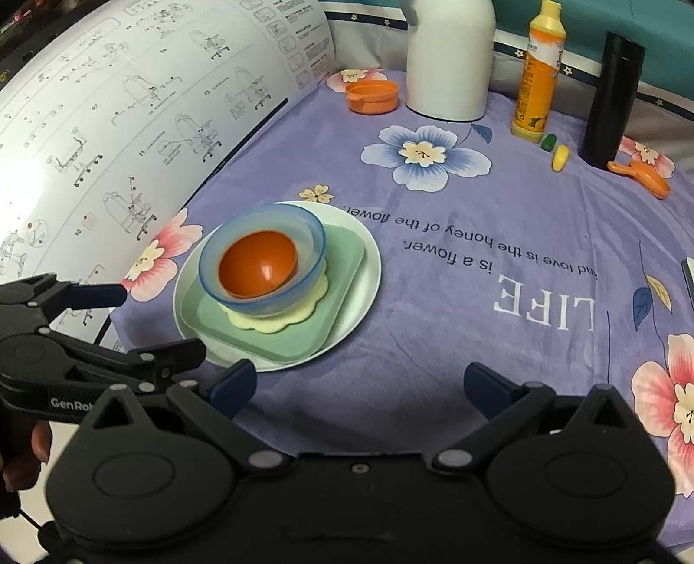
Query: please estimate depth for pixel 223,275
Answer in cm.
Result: About 23.6 cm
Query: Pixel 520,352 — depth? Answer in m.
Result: About 0.231 m
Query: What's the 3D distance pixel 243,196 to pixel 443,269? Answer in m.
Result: About 0.254 m
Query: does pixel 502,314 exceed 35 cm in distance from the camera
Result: No
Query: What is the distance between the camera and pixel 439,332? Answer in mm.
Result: About 247 mm
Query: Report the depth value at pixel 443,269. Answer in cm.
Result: About 28.4 cm
